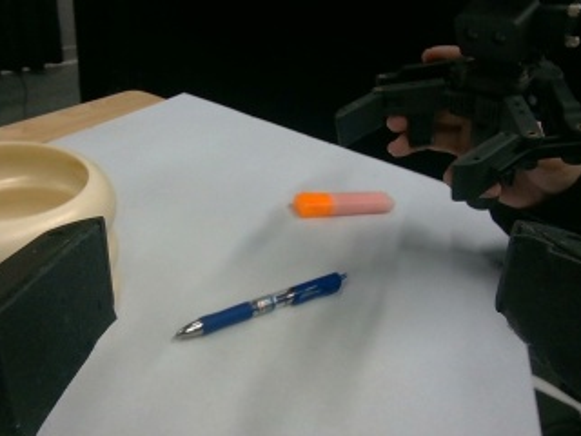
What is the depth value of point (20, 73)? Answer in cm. 208.8 centimetres
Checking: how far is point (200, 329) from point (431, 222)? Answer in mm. 300 millimetres
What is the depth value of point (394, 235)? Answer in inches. 16.3 inches
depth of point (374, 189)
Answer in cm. 48.8 centimetres
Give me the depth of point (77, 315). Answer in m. 0.072 metres
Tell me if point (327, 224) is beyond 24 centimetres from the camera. Yep
